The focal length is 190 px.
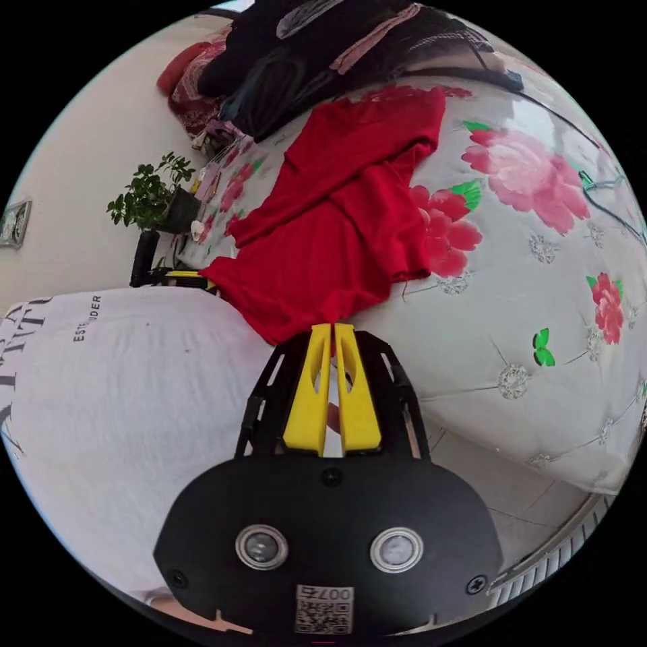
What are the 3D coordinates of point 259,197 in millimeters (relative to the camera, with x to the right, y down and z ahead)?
(-160, -327, 386)

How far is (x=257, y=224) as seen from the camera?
32.9 centimetres

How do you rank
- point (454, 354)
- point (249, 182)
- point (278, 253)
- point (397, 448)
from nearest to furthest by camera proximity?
1. point (397, 448)
2. point (454, 354)
3. point (278, 253)
4. point (249, 182)

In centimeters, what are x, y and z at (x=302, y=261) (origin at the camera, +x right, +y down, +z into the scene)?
(-3.2, -9.9, 26.2)

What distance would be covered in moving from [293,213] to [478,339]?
321mm

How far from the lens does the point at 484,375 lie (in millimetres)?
138

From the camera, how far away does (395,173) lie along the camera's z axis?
18.7cm

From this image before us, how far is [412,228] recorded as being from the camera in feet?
0.57

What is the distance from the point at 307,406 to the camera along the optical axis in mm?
71

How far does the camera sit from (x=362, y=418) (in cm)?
6.5

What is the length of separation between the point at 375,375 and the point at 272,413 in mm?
47

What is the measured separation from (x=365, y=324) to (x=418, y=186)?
0.643 feet

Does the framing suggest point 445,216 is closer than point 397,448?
No

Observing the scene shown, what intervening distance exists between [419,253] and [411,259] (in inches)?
0.41

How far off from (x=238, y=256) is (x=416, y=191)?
0.35 metres

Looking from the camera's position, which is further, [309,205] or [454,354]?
[309,205]

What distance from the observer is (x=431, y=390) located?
17.3 cm

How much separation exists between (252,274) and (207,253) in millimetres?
370

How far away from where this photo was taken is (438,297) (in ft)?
0.56

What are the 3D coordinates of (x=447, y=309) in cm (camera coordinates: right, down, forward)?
(12.4, -2.1, 16.6)

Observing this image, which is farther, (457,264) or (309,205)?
(309,205)

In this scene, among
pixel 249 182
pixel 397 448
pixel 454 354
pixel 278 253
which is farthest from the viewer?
pixel 249 182

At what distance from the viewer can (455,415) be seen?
158 mm
